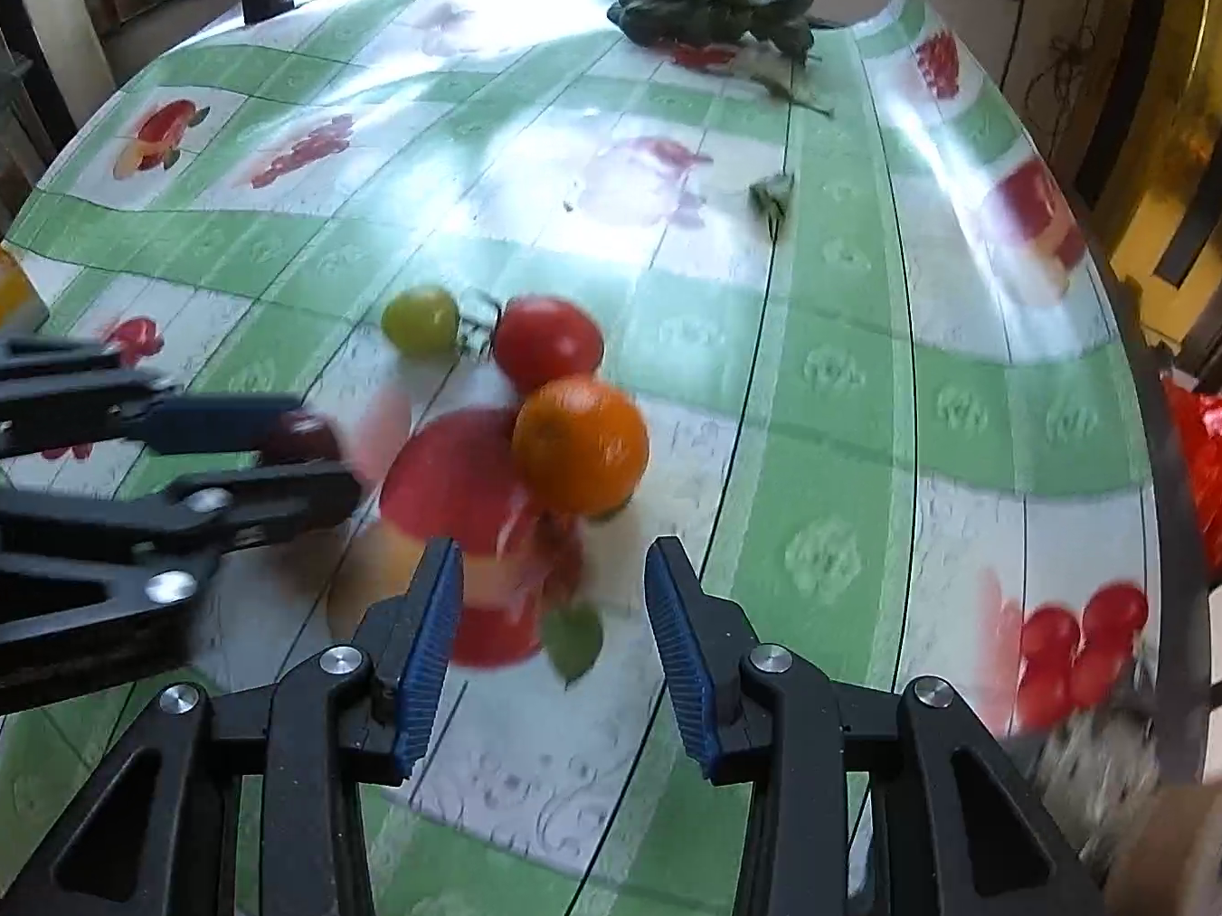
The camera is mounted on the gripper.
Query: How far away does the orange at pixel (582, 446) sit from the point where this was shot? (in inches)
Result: The orange at pixel (582, 446) sits about 5.2 inches away.
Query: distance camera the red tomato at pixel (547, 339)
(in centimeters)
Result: 16.0 centimeters or so.
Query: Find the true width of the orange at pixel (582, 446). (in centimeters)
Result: My estimate is 3.4 centimeters.
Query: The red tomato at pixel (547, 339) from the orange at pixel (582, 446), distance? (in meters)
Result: My estimate is 0.041 meters.
